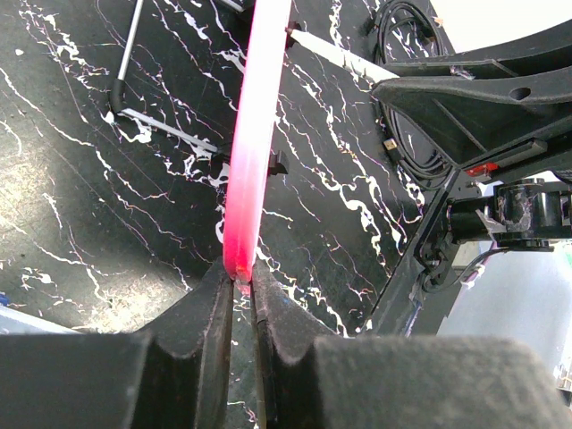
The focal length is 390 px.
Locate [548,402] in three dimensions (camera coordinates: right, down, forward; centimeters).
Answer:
(2.1, 1.5, 3.3)

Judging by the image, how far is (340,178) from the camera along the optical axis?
0.454 m

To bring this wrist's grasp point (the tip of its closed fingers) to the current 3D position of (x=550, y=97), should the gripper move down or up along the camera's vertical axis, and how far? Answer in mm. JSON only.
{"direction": "up", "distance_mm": 79}

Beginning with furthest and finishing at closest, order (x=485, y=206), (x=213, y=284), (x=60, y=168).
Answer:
(x=485, y=206) → (x=60, y=168) → (x=213, y=284)

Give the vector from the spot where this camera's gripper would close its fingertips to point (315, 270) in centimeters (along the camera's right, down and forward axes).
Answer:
(4.8, 4.0, 26.8)

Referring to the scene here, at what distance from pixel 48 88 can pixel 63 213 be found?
3.61 inches

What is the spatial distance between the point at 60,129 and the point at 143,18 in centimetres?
12.4

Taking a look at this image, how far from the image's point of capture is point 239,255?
11.5 cm

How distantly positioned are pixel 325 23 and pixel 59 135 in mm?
337

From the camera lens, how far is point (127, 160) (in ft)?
0.975

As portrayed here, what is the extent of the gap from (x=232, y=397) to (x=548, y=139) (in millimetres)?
301

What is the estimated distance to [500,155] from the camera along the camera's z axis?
0.829 ft

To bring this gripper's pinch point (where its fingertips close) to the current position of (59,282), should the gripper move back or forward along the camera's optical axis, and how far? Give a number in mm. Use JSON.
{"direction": "forward", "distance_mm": 109}

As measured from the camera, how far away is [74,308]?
0.261 meters

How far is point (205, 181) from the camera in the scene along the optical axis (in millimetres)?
341

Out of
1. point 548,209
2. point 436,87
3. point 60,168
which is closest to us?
point 436,87

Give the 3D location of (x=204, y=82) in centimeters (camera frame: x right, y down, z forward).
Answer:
(-7.6, -12.1, 35.0)

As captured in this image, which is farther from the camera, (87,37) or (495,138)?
(87,37)

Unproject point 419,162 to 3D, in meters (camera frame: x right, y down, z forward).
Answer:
(0.185, -0.073, 0.562)

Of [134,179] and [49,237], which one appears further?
[134,179]

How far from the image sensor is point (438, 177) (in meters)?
0.579

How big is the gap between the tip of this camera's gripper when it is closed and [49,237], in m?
0.184

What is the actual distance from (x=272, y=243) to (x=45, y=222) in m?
0.202

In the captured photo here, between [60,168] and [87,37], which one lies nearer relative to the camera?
[60,168]

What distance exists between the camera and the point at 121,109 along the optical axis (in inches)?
11.67

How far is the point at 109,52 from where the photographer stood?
11.64 inches

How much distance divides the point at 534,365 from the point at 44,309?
0.290 metres
